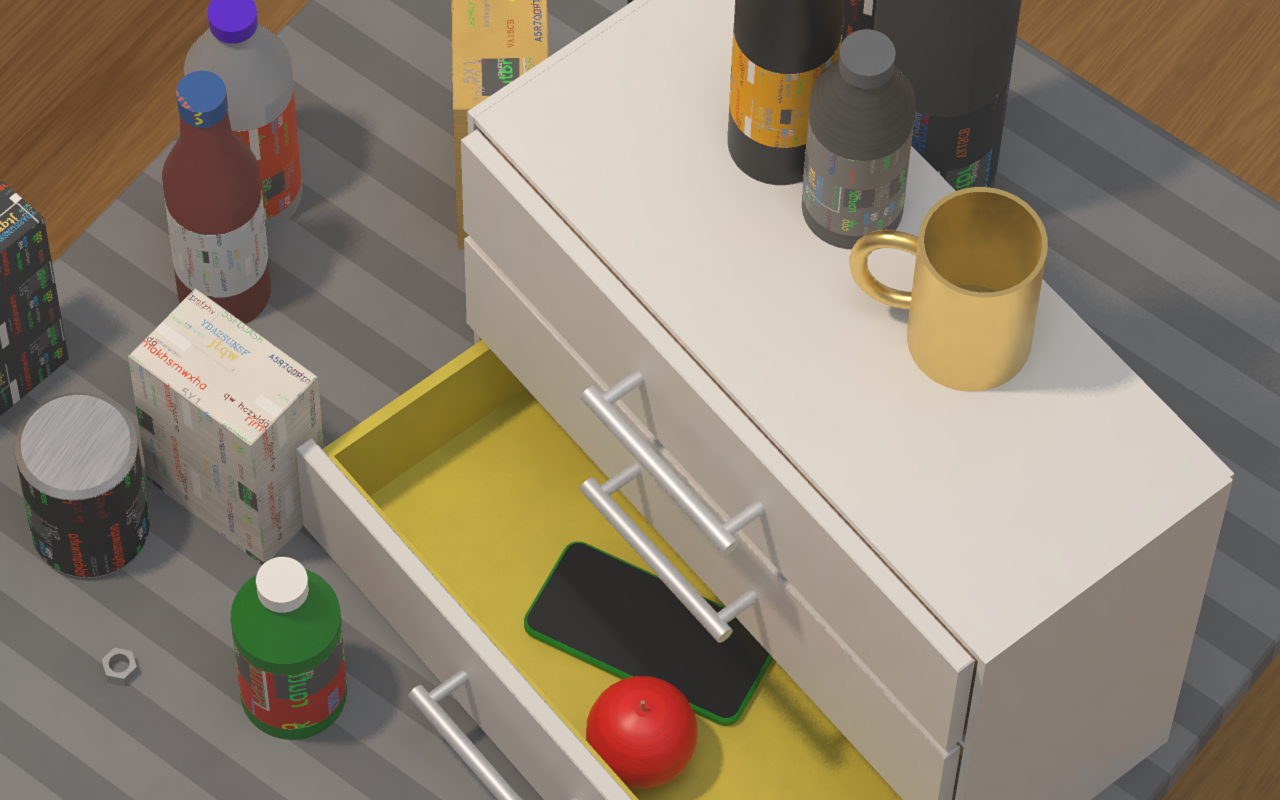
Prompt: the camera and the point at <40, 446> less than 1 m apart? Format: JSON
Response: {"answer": false}

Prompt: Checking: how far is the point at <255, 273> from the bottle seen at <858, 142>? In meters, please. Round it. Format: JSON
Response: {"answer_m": 0.6}

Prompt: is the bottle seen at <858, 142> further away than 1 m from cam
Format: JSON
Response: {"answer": true}

